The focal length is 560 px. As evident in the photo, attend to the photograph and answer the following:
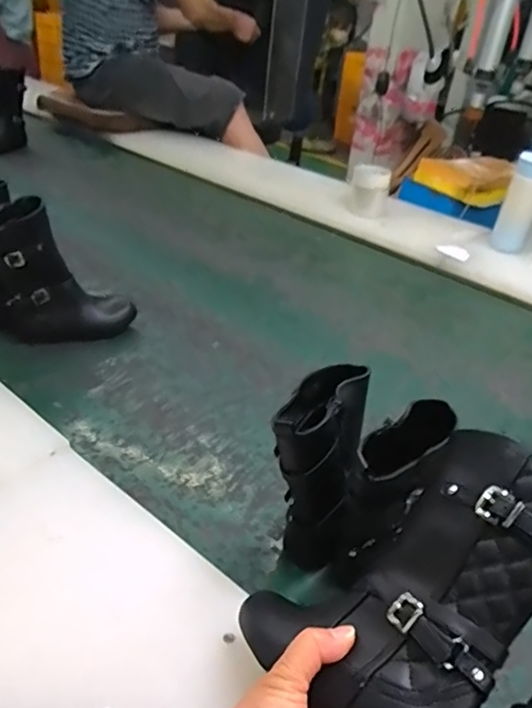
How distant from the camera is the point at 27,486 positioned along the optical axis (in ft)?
1.778

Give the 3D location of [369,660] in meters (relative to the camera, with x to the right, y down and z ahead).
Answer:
(0.061, 0.180, 0.305)

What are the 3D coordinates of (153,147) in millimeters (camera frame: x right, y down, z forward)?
(-334, -610, 1761)

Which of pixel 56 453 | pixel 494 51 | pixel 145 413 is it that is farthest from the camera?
pixel 494 51

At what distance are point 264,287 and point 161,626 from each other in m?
0.696

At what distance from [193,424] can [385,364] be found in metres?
0.310

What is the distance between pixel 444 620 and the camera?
299 mm

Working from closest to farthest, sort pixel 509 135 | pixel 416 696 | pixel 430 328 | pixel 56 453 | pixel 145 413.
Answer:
pixel 416 696 → pixel 56 453 → pixel 145 413 → pixel 430 328 → pixel 509 135

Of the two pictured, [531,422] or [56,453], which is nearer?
[56,453]

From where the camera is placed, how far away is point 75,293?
33.19 inches

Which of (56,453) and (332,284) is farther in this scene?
(332,284)

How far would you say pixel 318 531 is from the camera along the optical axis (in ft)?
1.669

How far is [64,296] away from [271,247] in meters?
0.490

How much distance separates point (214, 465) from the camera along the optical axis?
2.153 ft

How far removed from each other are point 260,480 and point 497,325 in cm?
60.1

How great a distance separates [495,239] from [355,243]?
0.976 ft

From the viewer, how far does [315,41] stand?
2192 mm

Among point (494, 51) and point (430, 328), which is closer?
point (430, 328)

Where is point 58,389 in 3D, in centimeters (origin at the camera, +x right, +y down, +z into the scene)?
(-27.9, 5.0, 76.1)

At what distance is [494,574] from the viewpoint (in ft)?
0.984

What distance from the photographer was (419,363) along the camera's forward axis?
86.0 cm

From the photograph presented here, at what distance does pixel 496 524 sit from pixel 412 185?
1.288 metres

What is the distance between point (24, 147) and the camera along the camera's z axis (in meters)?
1.831
